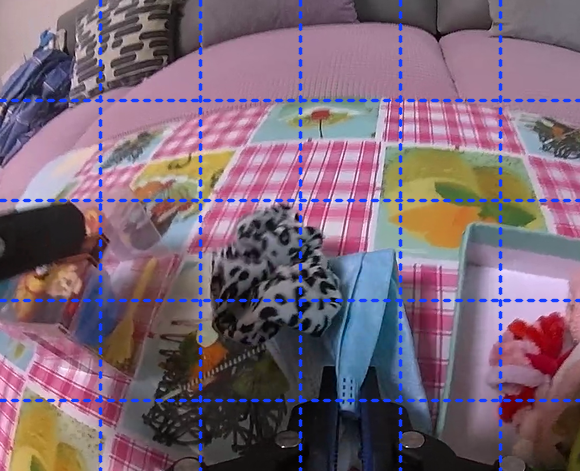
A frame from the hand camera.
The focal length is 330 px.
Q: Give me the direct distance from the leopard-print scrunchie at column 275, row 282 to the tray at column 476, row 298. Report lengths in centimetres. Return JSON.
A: {"result_cm": 10.1}
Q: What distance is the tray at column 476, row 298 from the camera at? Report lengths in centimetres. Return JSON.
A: {"result_cm": 13.8}
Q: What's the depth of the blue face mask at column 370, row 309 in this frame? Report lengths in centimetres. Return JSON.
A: {"result_cm": 11.5}
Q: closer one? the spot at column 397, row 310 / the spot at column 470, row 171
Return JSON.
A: {"result": "spot at column 397, row 310"}
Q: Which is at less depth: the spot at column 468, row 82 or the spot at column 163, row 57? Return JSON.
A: {"result": "spot at column 468, row 82"}
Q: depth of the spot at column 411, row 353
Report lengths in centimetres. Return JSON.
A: {"result_cm": 10.8}
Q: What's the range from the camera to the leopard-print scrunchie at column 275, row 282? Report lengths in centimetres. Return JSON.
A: {"result_cm": 10.7}
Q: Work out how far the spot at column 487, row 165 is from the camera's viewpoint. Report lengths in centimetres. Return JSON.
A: {"result_cm": 21.1}
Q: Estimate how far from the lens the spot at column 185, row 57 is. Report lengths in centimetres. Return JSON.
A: {"result_cm": 79.1}
